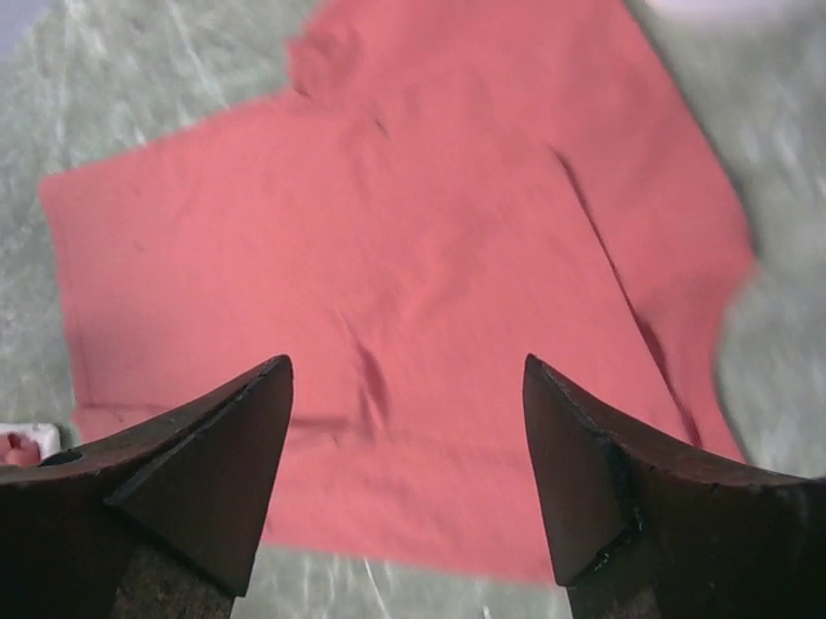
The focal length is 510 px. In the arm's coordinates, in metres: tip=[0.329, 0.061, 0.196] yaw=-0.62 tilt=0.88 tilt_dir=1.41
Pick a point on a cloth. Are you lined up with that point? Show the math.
Cloth: at (480, 183)
Spot straight below the gripper: (560, 307)
Gap right in the image ≈ -0.052 m
Gap up in the image ≈ 0.077 m
Image right, in the arm's axes = (cos(yaw), sin(yaw)) = (cos(-0.62), sin(-0.62)) = (0.814, -0.581)
Image up, in the arm's axes = (-sin(yaw), cos(yaw)) = (0.581, 0.814)
Move = gap right × image right + gap up × image up = -0.052 × (0.814, -0.581) + 0.077 × (0.581, 0.814) = (0.002, 0.093) m
New position = tip + move = (0.329, 0.061) + (0.002, 0.093) = (0.331, 0.154) m
Distance to move = √(0.002² + 0.093²) = 0.093 m
Lined up (within 0.02 m)? 0.093 ≥ 0.02, so no
